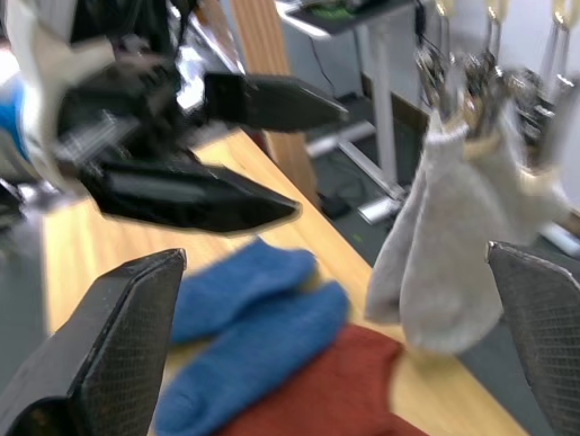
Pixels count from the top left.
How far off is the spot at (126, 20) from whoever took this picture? roughly 16.6 centimeters
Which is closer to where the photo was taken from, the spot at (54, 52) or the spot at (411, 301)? the spot at (54, 52)
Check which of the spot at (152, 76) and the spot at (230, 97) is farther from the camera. the spot at (230, 97)
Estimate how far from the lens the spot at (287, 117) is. roughly 21.2 centimeters
